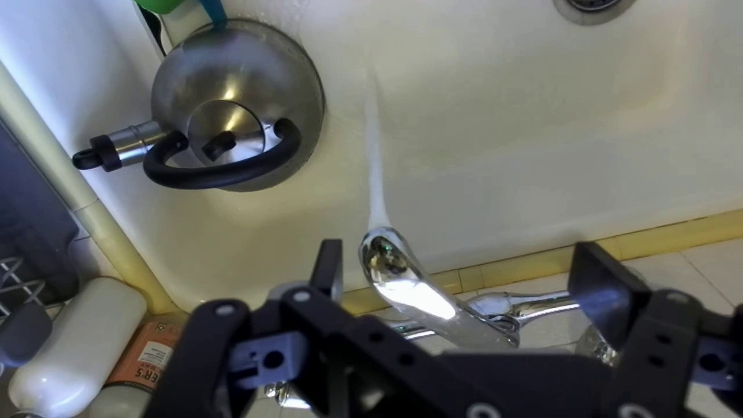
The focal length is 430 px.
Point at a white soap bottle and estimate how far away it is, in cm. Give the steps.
Pixel: (58, 381)
Opposite edges: (52, 331), (108, 374)
Span in pixels = sqrt((108 - 52)**2 + (374 - 331)**2) = 71 px
True span ~ 6.4 cm
Distance from the camera = focal length * true span / span in pixels = 430 * 6.4 / 71 = 38.8 cm
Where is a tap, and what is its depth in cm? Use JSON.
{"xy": [401, 282], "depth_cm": 22.3}
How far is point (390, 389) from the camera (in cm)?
7.8
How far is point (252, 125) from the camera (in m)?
0.426
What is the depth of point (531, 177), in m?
0.548
